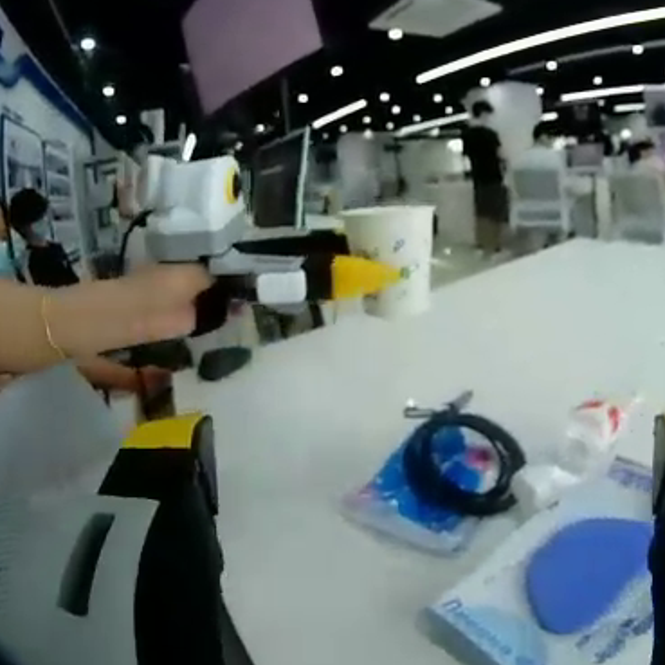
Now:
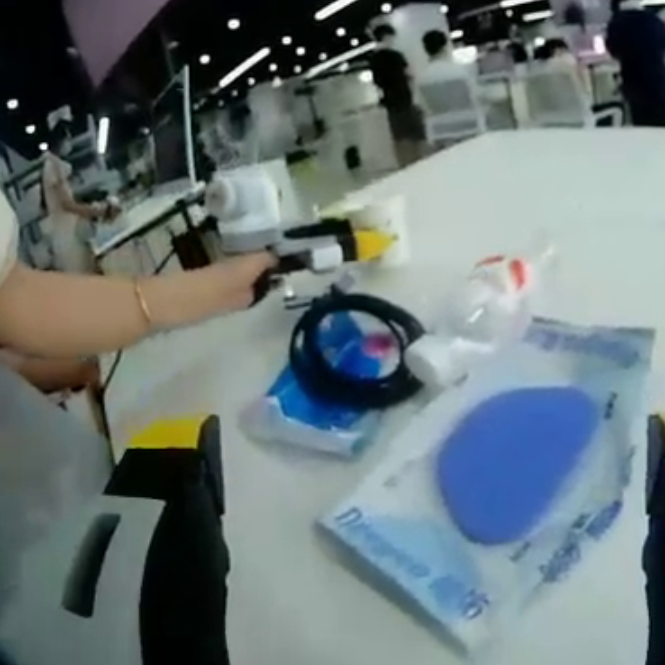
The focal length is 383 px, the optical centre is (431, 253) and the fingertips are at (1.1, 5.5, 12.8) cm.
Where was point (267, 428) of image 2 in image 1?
[374, 518]
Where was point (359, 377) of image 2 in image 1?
[460, 487]
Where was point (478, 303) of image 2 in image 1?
[573, 437]
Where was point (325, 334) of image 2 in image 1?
[436, 445]
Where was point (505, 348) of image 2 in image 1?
[591, 481]
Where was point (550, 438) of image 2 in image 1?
[617, 559]
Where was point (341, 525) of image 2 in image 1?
[447, 611]
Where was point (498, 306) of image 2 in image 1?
[594, 446]
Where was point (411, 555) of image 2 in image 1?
[500, 639]
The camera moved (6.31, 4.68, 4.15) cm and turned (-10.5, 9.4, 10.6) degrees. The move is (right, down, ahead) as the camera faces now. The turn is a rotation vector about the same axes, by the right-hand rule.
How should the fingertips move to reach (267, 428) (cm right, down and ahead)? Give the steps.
Same point in image 1: (374, 518)
Lens distortion: too large to triangulate
Depth ≈ 23.0 cm
Right of the camera ≈ -11.5 cm
Down from the camera ≈ 12.2 cm
Offset = (right, down, depth) - fingertips = (-11.5, 12.2, 23.0) - (1.1, 5.5, 12.8) = (-12.6, 6.7, 10.2) cm
Would the fingertips close on that exact spot? no
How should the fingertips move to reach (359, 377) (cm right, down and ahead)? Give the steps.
Same point in image 1: (460, 487)
Lens distortion: too large to triangulate
Depth ≈ 25.7 cm
Right of the camera ≈ -5.1 cm
Down from the camera ≈ 8.8 cm
Offset = (right, down, depth) - fingertips = (-5.1, 8.8, 25.7) - (1.1, 5.5, 12.8) = (-6.2, 3.3, 12.9) cm
Would the fingertips close on that exact spot? no
